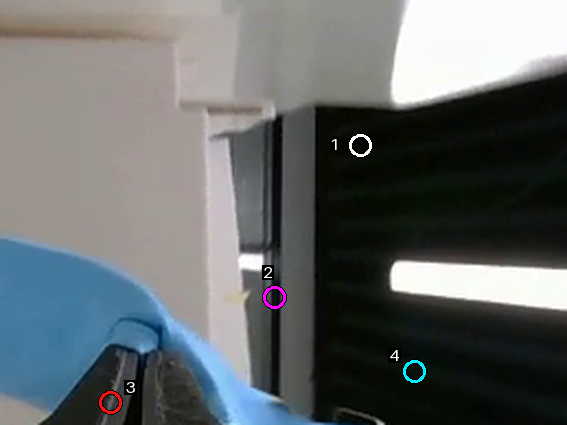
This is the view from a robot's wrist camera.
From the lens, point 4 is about 16.2 ft away.
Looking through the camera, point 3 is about 0.4 ft away.
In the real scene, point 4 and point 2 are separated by 3.5 ft, point to point.
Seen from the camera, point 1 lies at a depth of 17.8 ft.
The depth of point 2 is 18.2 ft.
